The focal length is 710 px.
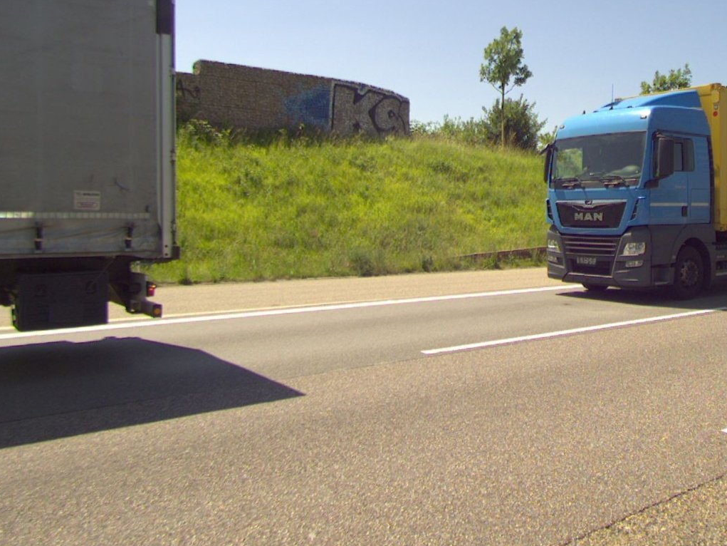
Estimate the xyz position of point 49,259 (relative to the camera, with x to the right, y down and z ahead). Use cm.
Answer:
(-292, -15, 718)

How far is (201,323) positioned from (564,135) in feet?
24.5

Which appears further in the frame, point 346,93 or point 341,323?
point 346,93

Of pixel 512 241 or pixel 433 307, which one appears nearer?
pixel 433 307

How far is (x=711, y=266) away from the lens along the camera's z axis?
12.6m

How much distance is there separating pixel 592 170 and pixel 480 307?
4411 millimetres

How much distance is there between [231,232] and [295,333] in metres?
12.0

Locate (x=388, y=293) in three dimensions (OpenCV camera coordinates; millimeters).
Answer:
(482, 370, 13479)

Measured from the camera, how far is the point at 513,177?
28.3 meters

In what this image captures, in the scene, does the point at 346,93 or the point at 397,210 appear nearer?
the point at 397,210

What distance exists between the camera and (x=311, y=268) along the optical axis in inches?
770

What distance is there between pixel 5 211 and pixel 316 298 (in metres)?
6.87

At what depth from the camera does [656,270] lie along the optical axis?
11840 mm

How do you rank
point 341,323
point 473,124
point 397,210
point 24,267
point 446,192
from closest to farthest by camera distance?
1. point 24,267
2. point 341,323
3. point 397,210
4. point 446,192
5. point 473,124

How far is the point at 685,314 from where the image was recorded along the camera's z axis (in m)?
10.1

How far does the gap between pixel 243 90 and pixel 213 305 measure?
15939 mm

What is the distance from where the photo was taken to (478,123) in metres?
39.2

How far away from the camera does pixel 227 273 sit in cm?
1786

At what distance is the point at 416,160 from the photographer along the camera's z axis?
27331 mm

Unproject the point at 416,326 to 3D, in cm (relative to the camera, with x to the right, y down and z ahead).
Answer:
(71, 70, 955)

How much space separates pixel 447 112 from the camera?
138ft

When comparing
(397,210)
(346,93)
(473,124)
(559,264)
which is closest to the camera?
(559,264)

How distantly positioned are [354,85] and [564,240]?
683 inches
